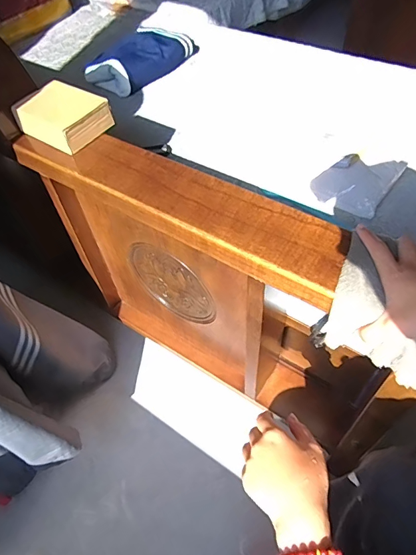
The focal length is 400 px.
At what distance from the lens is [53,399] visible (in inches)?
34.02

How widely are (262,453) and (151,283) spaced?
449mm

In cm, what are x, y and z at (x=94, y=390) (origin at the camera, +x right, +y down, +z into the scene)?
(-27.4, 27.1, 96.7)

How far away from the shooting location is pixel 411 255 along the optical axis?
0.419m

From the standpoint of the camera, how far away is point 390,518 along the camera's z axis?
0.401m

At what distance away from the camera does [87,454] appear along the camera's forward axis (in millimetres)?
866

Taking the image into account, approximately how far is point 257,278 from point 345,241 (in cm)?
11.0

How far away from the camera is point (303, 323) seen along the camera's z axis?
0.689 m

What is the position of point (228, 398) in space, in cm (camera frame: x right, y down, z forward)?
(4.8, 27.6, 92.0)

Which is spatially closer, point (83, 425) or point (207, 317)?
point (207, 317)

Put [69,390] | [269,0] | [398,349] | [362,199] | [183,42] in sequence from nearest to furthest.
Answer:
[398,349], [362,199], [69,390], [183,42], [269,0]

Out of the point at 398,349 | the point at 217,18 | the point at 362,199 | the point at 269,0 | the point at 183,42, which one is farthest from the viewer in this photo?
the point at 269,0

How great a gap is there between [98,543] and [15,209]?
732 millimetres

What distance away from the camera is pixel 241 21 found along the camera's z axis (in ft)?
4.603

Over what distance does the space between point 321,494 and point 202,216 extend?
0.326 m

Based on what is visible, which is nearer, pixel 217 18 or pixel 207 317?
pixel 207 317

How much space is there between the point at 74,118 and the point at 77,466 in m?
0.689

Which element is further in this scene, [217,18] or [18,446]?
[217,18]

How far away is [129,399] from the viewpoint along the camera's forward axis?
0.950 metres

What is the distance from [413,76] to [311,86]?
0.851ft

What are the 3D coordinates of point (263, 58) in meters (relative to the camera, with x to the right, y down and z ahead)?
(0.156, -0.613, 1.131)

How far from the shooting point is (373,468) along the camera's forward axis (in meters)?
0.421

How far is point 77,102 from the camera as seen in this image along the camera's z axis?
1.972ft
